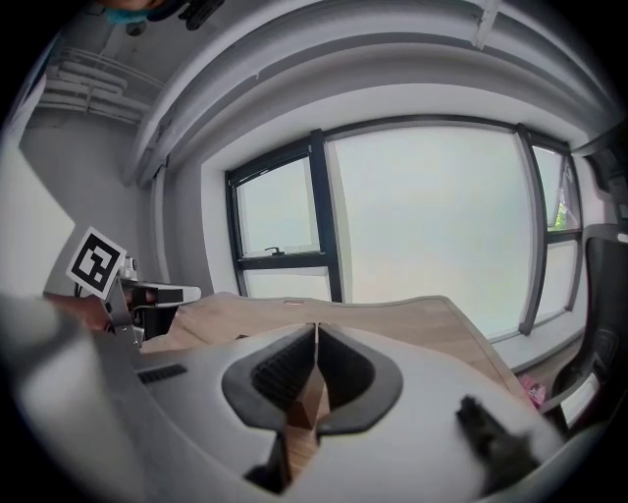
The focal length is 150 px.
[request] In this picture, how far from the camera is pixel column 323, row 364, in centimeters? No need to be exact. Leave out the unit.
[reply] 9
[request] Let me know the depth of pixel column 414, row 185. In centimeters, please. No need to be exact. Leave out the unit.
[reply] 80
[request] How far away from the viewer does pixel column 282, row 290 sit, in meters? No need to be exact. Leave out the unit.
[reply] 1.21
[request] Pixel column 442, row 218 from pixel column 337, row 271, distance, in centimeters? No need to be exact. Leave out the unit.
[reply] 77
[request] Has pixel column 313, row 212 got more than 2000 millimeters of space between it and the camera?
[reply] no
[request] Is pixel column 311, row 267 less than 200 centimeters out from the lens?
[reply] yes
